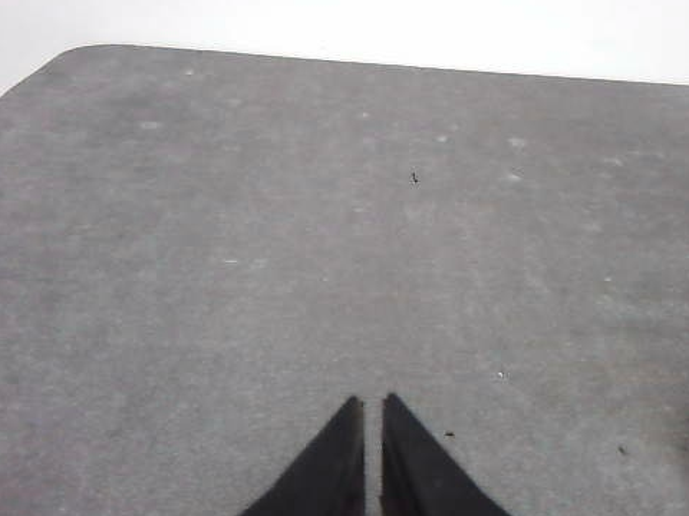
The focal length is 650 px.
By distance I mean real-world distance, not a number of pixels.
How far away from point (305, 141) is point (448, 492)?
455 mm

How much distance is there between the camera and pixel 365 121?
0.565m

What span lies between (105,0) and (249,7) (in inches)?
5.59

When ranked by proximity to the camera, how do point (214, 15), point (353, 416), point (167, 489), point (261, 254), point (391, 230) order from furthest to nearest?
point (214, 15) > point (391, 230) > point (261, 254) > point (167, 489) > point (353, 416)

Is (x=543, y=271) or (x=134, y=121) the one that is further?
(x=134, y=121)

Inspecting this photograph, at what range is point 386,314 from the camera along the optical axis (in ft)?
1.113

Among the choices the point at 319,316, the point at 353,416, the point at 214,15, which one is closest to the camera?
the point at 353,416

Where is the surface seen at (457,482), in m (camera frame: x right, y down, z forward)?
(0.015, 0.031, 0.088)

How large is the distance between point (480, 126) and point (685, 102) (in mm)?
252

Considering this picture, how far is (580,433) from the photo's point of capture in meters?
0.276

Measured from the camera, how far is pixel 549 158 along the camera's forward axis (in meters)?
0.523

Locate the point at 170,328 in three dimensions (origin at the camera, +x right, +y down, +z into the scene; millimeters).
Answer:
(-84, 35, 321)

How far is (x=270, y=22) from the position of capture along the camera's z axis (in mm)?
683

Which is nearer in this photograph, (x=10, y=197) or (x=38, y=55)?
(x=10, y=197)

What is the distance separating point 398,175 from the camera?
48.1 cm

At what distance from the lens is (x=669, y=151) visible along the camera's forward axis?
550mm

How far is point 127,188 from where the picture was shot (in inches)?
17.29

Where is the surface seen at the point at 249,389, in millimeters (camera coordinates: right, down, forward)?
(-42, 58, 290)

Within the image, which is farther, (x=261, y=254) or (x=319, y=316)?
(x=261, y=254)

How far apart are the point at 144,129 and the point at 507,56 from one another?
39.7 cm

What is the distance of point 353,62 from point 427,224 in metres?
0.343

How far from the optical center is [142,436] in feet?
0.871

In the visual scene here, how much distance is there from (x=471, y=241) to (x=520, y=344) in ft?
0.325
